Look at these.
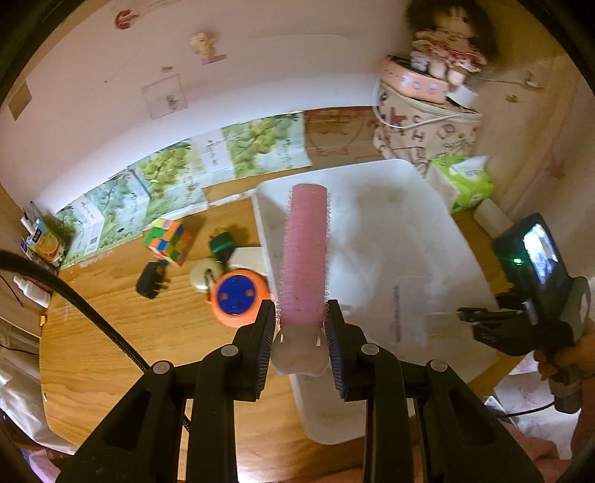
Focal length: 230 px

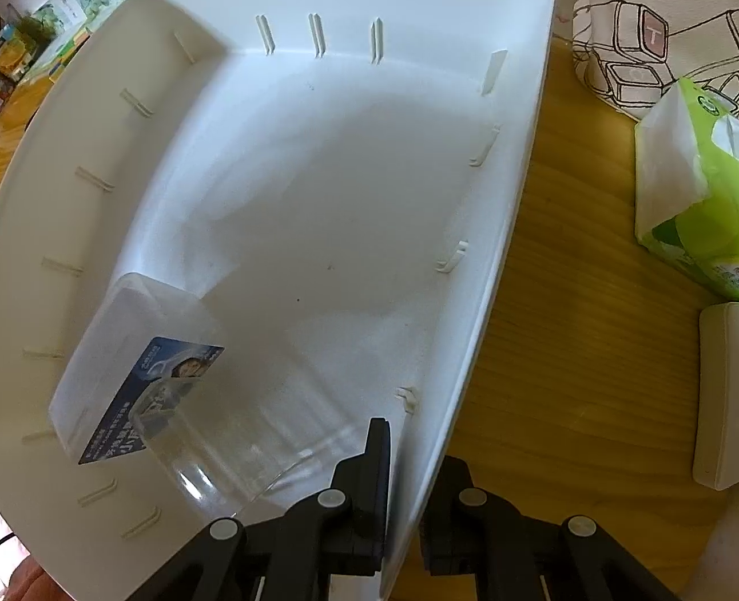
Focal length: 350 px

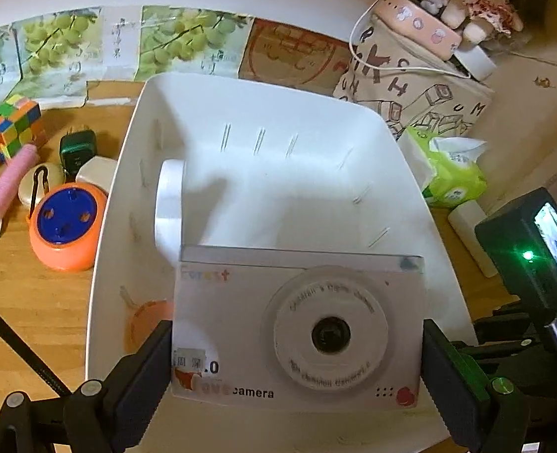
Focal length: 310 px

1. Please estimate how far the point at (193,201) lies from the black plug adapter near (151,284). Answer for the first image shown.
Around 0.18 metres, point to point.
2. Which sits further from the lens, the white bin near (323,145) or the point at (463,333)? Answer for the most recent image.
The more distant is the white bin near (323,145).
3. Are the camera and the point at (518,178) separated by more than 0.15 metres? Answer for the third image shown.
Yes.
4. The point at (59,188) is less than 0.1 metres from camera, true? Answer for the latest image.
No.
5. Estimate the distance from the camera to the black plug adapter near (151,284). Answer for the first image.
That's 0.30 metres.
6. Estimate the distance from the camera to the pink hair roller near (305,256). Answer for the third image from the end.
It's about 0.11 metres away.
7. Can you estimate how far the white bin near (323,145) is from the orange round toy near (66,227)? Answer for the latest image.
Looks like 0.28 metres.
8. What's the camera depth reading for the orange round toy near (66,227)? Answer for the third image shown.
0.19 metres, roughly.
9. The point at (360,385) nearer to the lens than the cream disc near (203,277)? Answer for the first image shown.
Yes.
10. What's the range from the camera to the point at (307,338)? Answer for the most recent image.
I'd say 0.09 metres.
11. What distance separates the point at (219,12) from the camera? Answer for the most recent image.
The camera is 0.33 metres from the point at (219,12).
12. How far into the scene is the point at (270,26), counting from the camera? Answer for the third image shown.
Maybe 0.37 metres.
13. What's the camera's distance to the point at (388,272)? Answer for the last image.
The point at (388,272) sits about 0.10 metres away.
